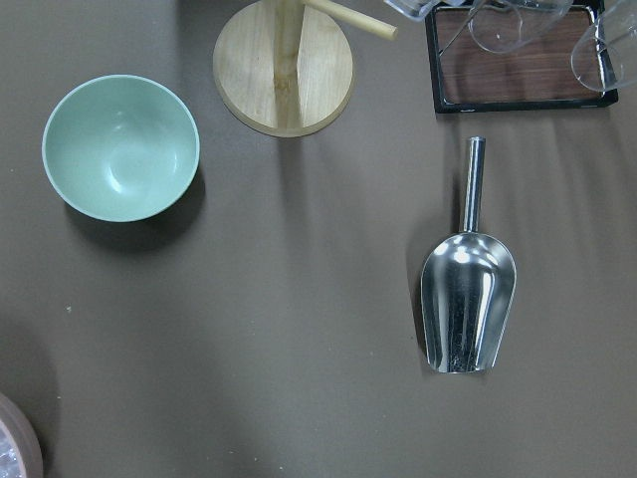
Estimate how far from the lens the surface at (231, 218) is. Close to 46.8 cm.
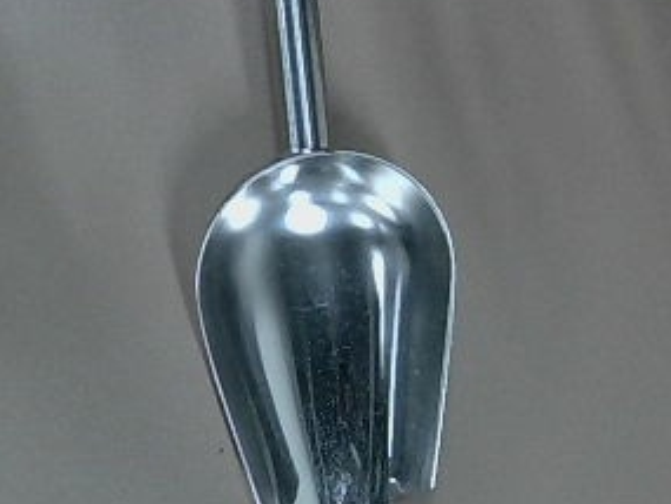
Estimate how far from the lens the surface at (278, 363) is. Close to 40.9 cm.
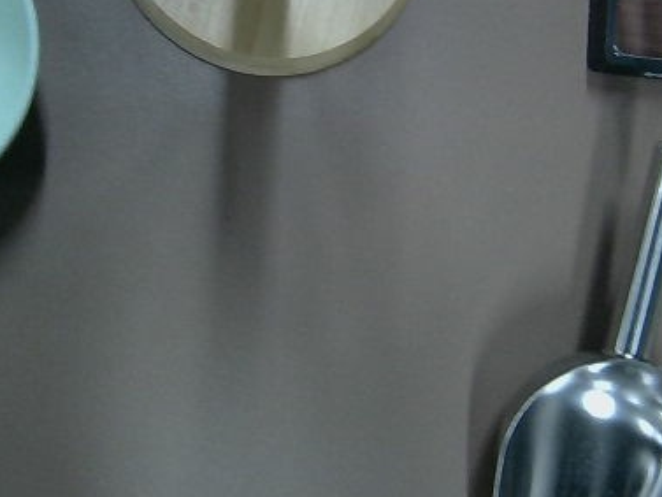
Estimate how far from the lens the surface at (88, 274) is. Close to 35.6 cm.
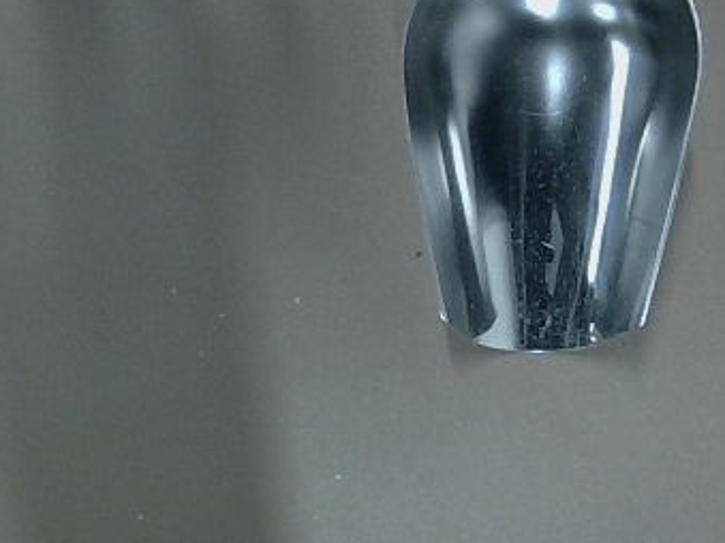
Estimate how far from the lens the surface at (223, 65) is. Close to 35.5 cm.
